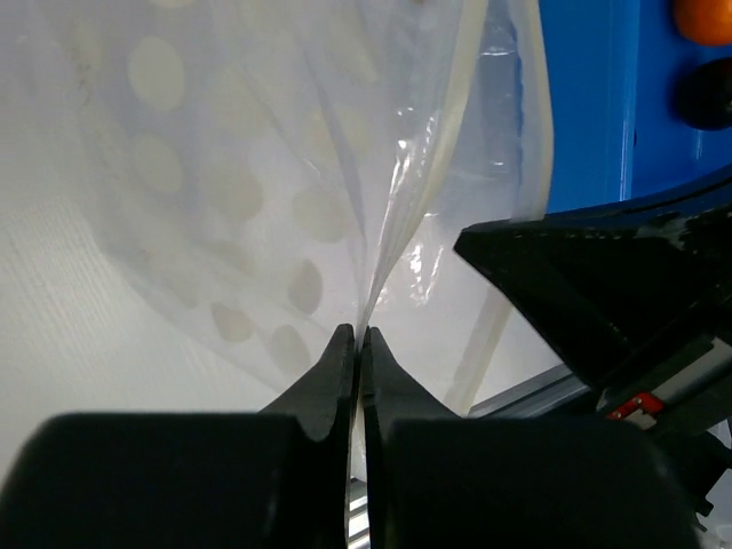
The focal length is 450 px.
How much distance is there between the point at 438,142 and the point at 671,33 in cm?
28.0

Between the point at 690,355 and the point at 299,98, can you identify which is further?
the point at 299,98

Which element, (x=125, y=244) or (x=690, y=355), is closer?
(x=690, y=355)

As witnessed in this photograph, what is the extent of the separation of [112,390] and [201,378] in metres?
0.060

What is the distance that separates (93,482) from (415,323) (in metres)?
0.373

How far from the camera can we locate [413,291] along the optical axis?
38.7 centimetres

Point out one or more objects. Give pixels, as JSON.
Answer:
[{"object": "film", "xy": [287, 172]}]

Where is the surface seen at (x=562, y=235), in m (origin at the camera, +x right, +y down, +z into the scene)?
(0.069, -0.015, 0.157)

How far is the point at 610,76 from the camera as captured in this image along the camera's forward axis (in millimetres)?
265

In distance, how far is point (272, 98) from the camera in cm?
30.8

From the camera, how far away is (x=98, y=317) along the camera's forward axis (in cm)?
29.6

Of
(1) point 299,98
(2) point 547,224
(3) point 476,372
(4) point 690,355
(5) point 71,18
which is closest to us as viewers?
(4) point 690,355

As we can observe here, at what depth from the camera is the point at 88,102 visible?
263 millimetres

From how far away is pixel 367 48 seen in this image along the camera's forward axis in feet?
1.063

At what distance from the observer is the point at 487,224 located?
0.602 feet

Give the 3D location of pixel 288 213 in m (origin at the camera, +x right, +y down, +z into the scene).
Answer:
(-0.059, -0.049, 0.333)

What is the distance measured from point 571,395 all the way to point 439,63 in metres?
0.376

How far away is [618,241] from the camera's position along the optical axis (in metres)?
0.144
